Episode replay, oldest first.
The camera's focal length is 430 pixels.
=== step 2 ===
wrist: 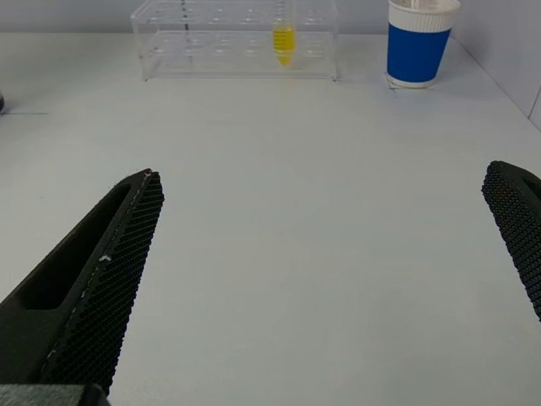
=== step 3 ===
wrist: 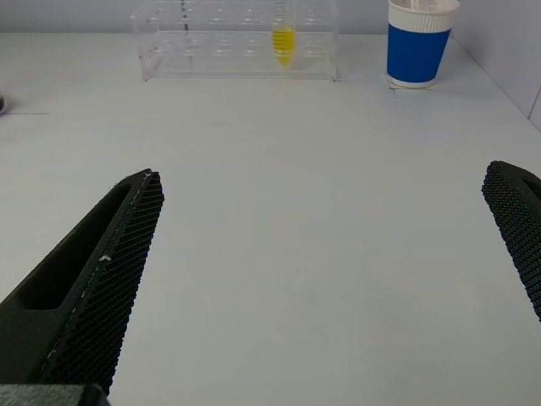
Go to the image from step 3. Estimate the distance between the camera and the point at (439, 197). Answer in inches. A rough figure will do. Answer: It's 13in away.
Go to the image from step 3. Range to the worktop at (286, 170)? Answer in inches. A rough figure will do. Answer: It's about 15in away.
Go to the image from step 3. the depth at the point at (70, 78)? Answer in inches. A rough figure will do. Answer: Roughly 21in from the viewpoint.
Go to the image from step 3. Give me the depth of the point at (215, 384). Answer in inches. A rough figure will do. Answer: 9in from the camera.
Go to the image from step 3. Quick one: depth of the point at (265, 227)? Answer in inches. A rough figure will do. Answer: 12in, roughly.
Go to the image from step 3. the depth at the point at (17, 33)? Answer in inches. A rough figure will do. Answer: Looks like 26in.
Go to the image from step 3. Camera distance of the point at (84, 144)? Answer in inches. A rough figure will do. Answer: The depth is 16in.
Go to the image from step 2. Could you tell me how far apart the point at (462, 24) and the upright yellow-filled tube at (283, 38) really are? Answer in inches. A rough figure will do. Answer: They're about 11in apart.
